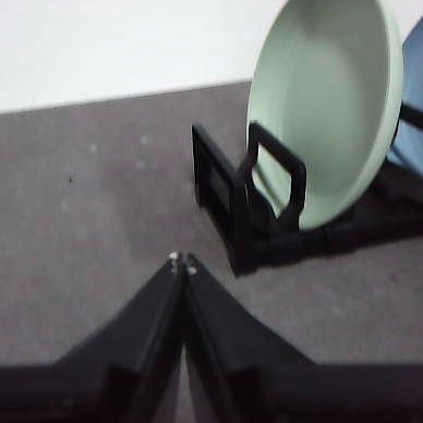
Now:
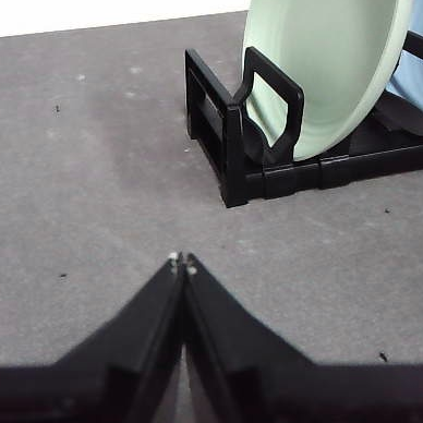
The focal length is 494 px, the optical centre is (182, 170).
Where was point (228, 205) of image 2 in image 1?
[237, 275]
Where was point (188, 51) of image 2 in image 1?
[194, 126]
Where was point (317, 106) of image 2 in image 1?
[321, 176]
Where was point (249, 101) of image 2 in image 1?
[254, 171]
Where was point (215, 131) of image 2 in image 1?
[222, 202]
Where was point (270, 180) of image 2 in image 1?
[278, 249]
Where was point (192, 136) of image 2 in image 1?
[200, 205]
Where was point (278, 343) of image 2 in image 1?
on the gripper
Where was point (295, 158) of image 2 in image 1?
[301, 228]
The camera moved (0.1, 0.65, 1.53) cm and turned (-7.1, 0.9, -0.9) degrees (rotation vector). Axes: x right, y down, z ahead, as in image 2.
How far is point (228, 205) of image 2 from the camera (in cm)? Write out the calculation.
Same point in image 1: (237, 275)
Lens distortion: small
Corrected for the turn = (237, 275) rotated by (7.1, -0.9, 0.9) degrees = (227, 213)
Shift in y = 213 − 205 = 8 px, too small to triangulate
Depth by eye ≈ 35.2 cm
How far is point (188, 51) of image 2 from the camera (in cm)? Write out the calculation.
Same point in image 1: (194, 126)
Lens distortion: small
Corrected for the turn = (194, 126) rotated by (7.1, -0.9, 0.9) degrees = (188, 63)
Shift in y = 63 − 51 = 12 px
Pixels from centre = 63 − 170 = -107 px
Depth = (focal length × move down − pixels from centre × move ahead) ÷ shift = (494 × 0.65 − (-107) × 1.53) ÷ 12 = (321.1 − (-163.71)) ÷ 12 = 484.81 ÷ 12 = 40.4 cm
